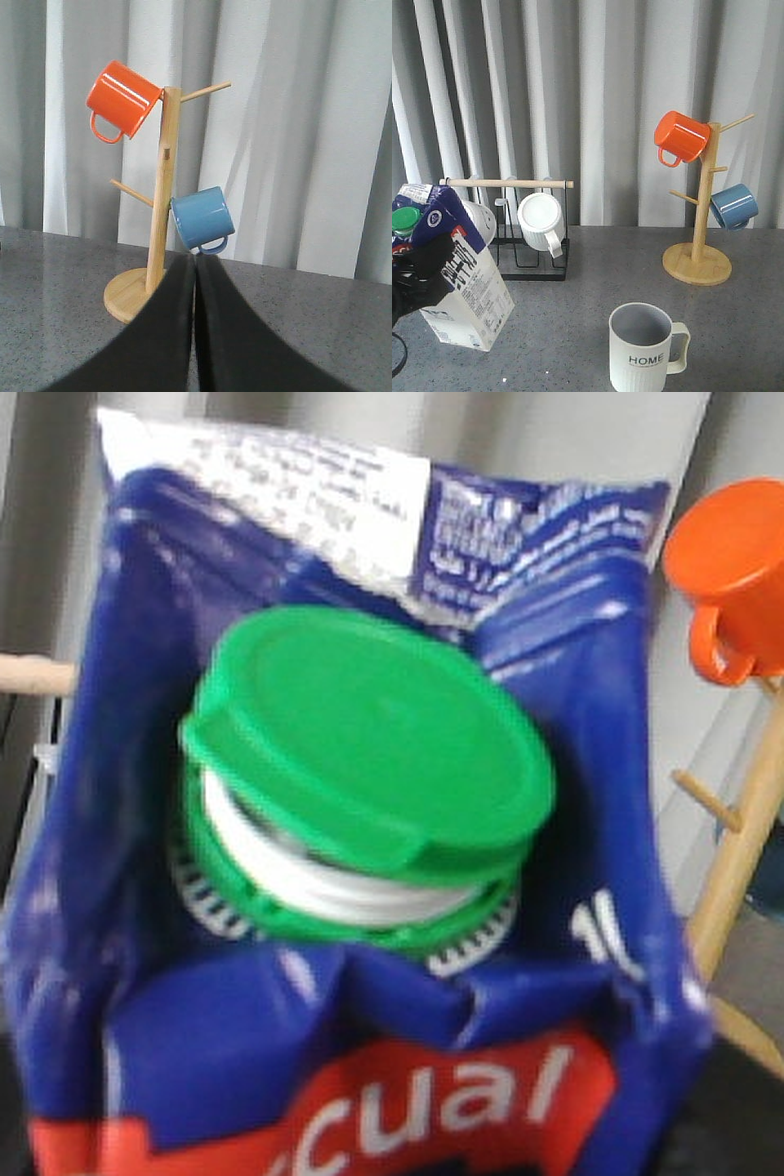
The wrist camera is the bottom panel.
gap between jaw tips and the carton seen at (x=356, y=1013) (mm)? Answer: 48
